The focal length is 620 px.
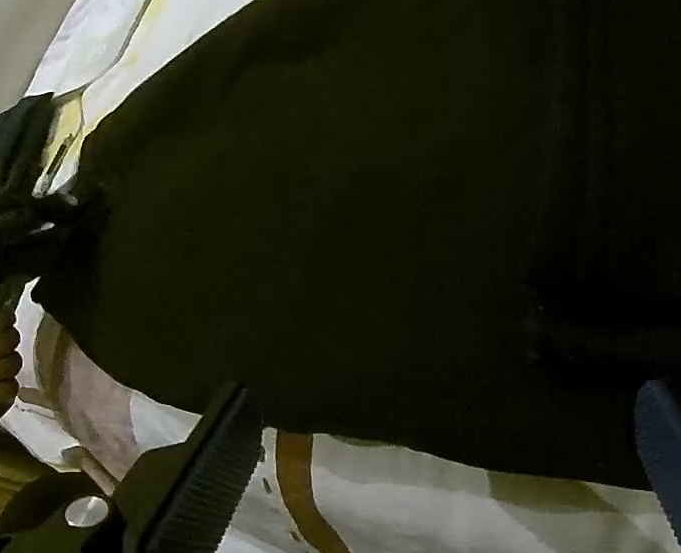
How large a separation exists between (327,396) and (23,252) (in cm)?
28.0

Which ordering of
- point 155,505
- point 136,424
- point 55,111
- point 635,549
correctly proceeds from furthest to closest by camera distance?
1. point 55,111
2. point 136,424
3. point 635,549
4. point 155,505

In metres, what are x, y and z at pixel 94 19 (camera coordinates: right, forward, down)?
(-0.354, 0.752, -0.341)

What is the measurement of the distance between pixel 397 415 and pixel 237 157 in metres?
0.152

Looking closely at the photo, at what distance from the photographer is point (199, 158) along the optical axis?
0.295m

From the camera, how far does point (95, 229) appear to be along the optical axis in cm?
37.4

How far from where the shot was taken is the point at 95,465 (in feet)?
1.223

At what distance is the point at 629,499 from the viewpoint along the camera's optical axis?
0.390ft

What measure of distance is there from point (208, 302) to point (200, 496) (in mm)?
163

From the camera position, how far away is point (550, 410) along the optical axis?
13.1 cm

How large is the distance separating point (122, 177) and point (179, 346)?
158mm

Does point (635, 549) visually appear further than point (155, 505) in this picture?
Yes

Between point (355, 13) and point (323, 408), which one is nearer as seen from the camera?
point (323, 408)

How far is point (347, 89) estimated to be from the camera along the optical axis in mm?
230

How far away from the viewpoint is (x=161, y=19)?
565 mm

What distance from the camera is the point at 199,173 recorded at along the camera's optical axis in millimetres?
289

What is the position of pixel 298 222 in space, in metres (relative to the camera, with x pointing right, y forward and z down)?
(-0.015, 0.222, -0.019)

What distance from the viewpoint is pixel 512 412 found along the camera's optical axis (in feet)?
0.454

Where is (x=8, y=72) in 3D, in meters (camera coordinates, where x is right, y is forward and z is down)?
(-0.582, 0.902, -0.326)

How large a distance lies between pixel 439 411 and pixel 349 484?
1.78 inches

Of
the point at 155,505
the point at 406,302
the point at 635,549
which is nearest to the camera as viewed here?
the point at 155,505

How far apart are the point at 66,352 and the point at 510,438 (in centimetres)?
32.6

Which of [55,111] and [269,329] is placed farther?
[55,111]
